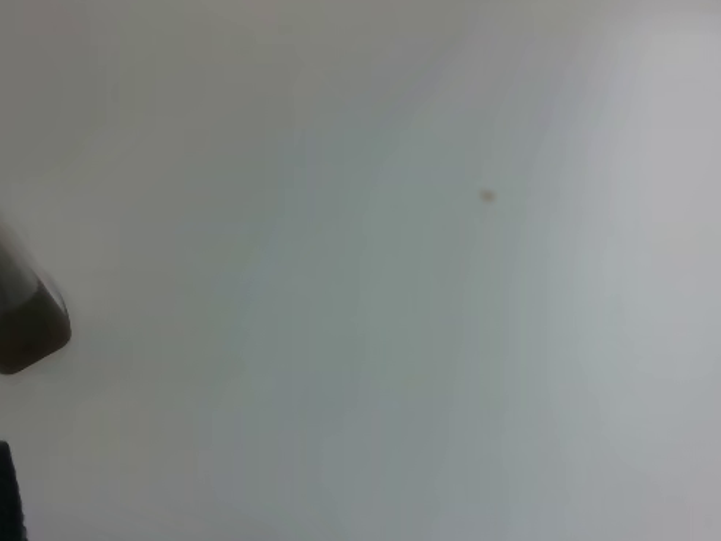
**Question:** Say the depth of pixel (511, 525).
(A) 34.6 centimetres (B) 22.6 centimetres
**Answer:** (A)

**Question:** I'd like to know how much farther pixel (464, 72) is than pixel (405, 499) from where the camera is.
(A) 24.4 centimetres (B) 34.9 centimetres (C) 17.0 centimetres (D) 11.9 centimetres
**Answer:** (C)

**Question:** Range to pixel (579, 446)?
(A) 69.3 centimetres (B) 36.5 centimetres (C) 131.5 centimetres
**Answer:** (B)

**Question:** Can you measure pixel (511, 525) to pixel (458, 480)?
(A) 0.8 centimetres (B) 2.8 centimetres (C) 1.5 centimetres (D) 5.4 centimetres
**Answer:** (B)

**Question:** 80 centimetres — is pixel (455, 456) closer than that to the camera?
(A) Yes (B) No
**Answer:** (A)

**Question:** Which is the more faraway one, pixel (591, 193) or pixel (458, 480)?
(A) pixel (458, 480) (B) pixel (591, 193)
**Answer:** (B)

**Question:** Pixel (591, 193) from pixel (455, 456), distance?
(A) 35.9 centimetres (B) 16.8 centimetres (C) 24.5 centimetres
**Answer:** (B)

